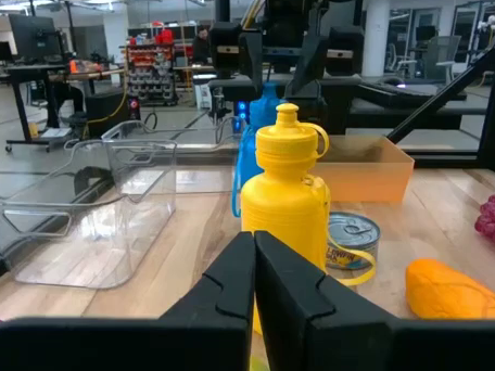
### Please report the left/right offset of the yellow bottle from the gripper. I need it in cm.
right 3.6

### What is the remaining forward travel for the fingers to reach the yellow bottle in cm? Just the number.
14.5

